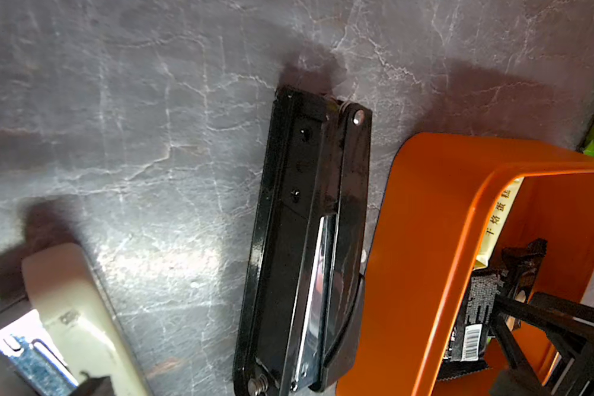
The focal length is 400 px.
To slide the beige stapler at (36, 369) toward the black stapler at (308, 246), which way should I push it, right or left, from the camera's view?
right
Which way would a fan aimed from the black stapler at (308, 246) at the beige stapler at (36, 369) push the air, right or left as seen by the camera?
left
